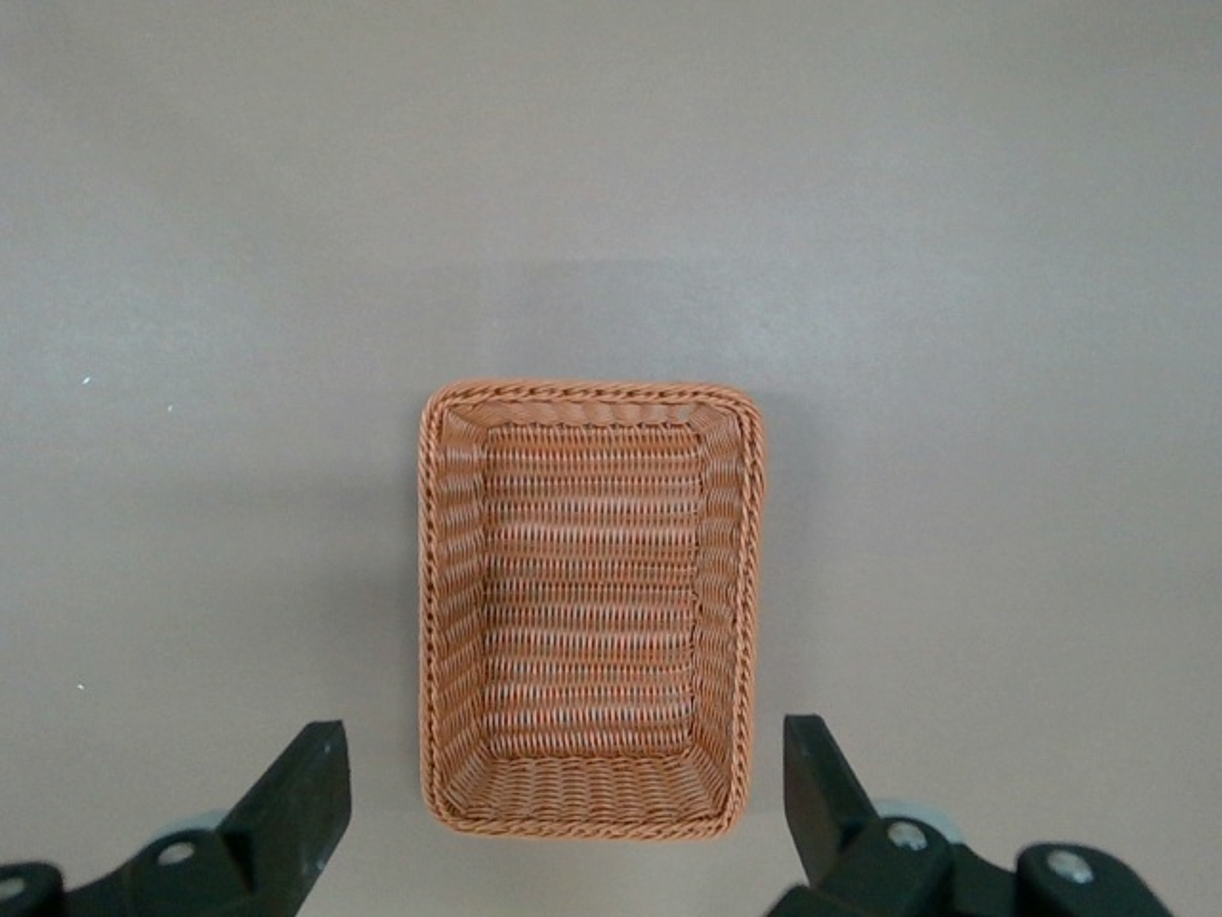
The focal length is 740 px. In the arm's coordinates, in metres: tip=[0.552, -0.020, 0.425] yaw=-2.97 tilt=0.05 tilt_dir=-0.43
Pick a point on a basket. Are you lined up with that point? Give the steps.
Basket: at (592, 507)
Where the gripper would land: (620, 491)
Error right in the image ~ -0.021 m
Error up in the image ~ -0.012 m
Image right, in the arm's axes = (cos(yaw), sin(yaw)) = (cos(-2.97), sin(-2.97)) = (-0.985, -0.171)
Image up, in the arm's axes = (-sin(yaw), cos(yaw)) = (0.171, -0.985)
Move = error right * image right + error up * image up = -0.021 * (-0.985, -0.171) + (-0.012) * (0.171, -0.985) = (0.019, 0.015) m
Target = tip + move = (0.552, -0.020) + (0.019, 0.015) = (0.571, -0.005) m
Length of the move = sqrt(0.019**2 + 0.015**2) = 0.024 m
Lined up (within 0.02 m)? 0.024 >= 0.02, so no
